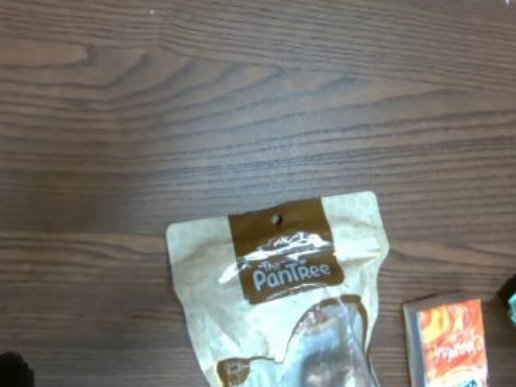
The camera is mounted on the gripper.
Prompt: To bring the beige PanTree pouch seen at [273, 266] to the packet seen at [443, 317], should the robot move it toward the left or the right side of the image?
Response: Right.

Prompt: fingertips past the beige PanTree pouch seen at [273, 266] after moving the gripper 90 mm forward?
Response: No.

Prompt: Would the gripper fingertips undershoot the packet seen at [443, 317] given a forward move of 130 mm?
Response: Yes.

